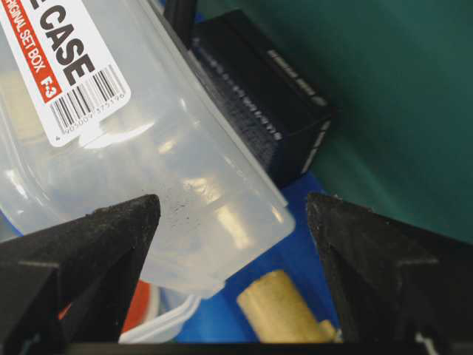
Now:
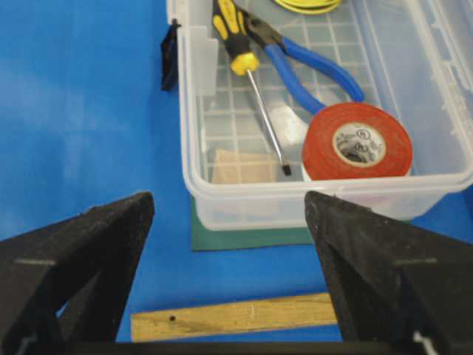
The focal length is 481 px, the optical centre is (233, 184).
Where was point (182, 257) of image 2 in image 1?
out of view
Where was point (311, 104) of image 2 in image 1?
hidden
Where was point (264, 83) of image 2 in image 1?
hidden
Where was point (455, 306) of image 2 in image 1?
on the gripper
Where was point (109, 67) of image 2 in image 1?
out of view
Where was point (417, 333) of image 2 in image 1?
on the gripper
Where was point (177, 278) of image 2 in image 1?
out of view
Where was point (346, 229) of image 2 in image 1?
on the gripper
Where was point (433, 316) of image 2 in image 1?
on the gripper
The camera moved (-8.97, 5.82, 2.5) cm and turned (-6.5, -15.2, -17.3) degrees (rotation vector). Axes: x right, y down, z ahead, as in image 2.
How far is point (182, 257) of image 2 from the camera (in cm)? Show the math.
Same point in image 1: out of view, so can't triangulate
Depth by eye: about 35.2 cm
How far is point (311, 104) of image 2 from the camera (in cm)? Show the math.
Same point in image 1: hidden, so can't triangulate
Depth by eye: about 39.1 cm
